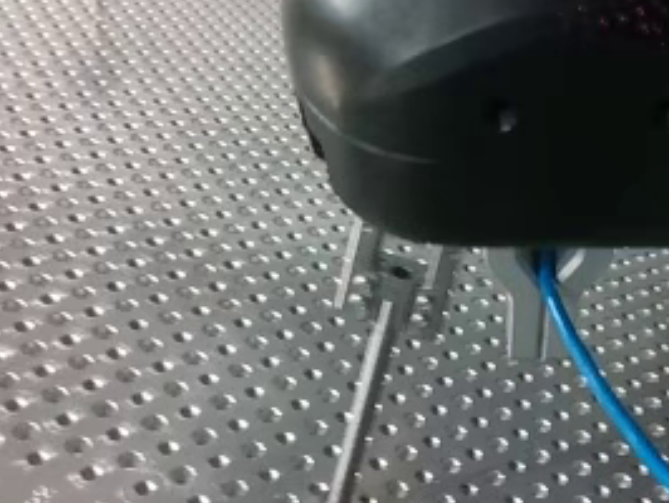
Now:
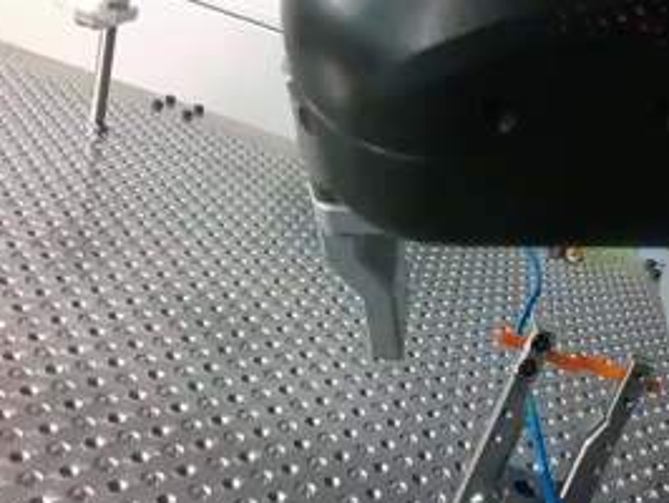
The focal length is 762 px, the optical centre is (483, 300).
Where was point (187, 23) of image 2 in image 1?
out of view
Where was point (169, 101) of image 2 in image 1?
out of view
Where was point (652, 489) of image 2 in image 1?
[614, 300]
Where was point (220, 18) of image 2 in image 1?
out of view
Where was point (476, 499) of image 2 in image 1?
[354, 280]
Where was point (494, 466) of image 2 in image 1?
[364, 252]
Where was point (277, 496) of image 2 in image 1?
[257, 300]
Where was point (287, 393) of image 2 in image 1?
[273, 214]
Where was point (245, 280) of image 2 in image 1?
[240, 111]
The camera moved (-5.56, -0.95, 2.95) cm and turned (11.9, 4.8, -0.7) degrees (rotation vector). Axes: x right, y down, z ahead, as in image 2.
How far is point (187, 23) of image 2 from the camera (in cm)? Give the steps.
In image 1: out of view, so can't triangulate
Depth by eye: about 116.9 cm
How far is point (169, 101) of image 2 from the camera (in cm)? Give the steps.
In image 1: out of view, so can't triangulate
Depth by eye: about 77.0 cm
